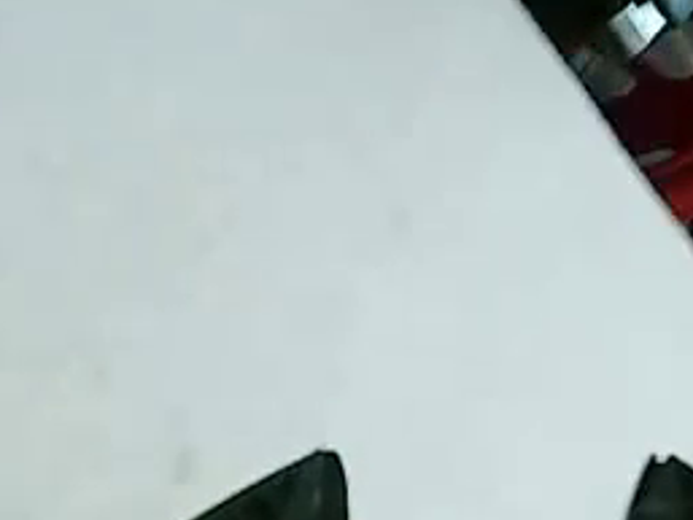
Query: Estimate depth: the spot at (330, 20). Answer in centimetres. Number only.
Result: 42.5
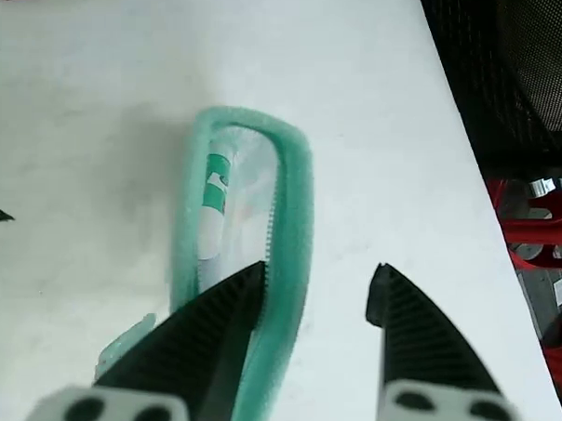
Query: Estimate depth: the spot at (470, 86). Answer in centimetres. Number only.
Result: 64.3
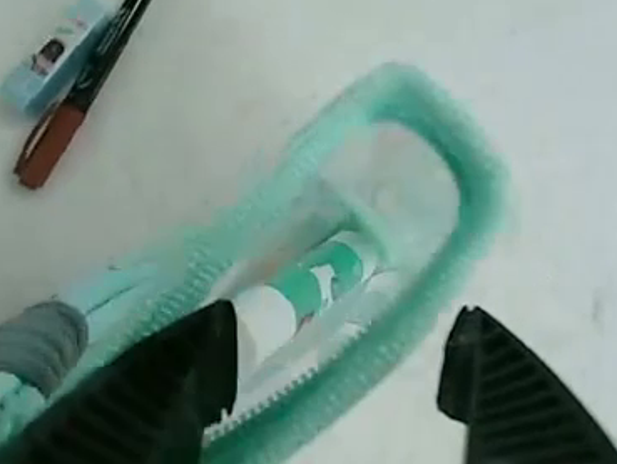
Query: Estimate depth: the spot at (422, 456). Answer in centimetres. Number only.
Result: 31.1
